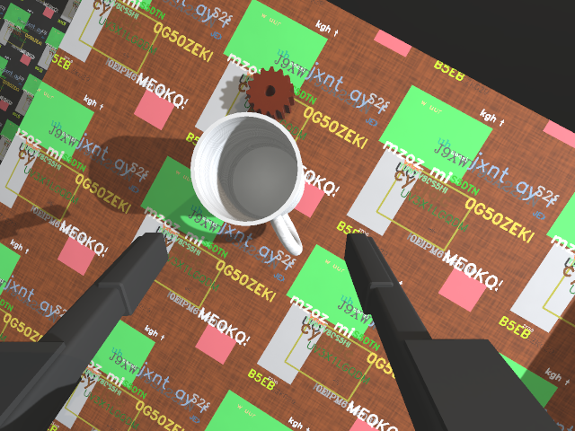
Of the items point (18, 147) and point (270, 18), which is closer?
point (270, 18)

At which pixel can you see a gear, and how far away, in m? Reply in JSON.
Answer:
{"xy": [268, 88], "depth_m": 0.270}

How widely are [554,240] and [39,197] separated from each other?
555mm

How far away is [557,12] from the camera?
0.464 meters

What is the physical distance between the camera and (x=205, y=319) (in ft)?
0.988

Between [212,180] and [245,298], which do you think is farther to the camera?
[245,298]

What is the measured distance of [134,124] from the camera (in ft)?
0.987

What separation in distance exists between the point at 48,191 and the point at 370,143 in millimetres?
364

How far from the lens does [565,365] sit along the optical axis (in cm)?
27.1

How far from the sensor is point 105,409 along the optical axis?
1.032 ft

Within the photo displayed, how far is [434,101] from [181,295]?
33.8 cm

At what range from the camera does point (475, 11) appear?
21.20 inches

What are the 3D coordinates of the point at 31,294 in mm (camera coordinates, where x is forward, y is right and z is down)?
(318, -299, 93)

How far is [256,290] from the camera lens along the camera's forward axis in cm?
29.5

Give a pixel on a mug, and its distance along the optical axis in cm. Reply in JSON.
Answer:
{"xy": [250, 173], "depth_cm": 28.8}

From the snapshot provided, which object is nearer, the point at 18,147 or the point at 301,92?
the point at 301,92

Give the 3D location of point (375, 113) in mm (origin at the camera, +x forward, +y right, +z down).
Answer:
(279, 91, -105)

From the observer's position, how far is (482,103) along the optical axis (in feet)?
0.887

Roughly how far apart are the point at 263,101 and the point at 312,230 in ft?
0.456
